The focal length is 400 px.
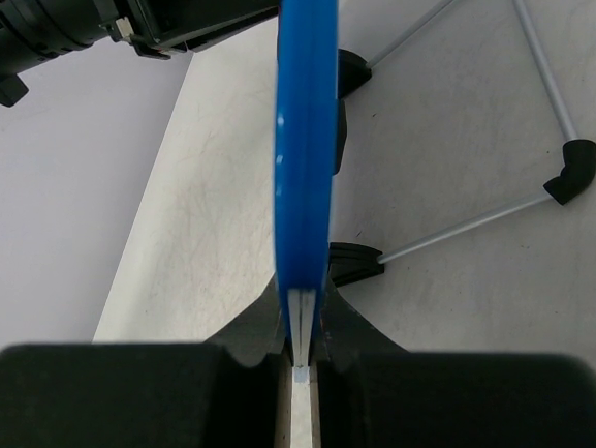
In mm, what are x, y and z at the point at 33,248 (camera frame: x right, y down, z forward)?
(-469, 44, 716)

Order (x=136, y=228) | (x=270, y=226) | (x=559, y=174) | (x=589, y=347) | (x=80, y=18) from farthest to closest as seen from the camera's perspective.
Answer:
(x=136, y=228), (x=270, y=226), (x=80, y=18), (x=559, y=174), (x=589, y=347)

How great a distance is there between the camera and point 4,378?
1.27 inches

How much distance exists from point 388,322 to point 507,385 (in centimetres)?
18.3

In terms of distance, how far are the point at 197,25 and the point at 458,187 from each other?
16.2 cm

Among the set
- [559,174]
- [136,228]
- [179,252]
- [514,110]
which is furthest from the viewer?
[136,228]

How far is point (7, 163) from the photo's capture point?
2.248ft

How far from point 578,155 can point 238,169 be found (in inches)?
13.17

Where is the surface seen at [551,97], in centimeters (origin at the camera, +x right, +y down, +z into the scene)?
(11.0, -5.5, 17.2)

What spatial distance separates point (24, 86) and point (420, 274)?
0.914ft

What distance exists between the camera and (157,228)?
0.62 m

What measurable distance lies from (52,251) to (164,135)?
0.973 feet

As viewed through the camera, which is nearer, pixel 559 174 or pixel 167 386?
pixel 167 386

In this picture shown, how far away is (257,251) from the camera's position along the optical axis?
13.56 inches

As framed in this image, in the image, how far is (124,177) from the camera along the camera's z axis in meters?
0.79

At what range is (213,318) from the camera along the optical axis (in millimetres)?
372

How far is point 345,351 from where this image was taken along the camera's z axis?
0.07 meters

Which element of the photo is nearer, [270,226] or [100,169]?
[270,226]

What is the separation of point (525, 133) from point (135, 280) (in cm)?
58.6

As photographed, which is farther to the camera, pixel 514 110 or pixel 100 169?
pixel 100 169

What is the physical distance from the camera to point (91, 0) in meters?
0.22

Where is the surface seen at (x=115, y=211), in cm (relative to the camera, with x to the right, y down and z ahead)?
(-35.3, -2.4, 78.1)

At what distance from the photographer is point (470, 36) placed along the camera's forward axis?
0.22 m
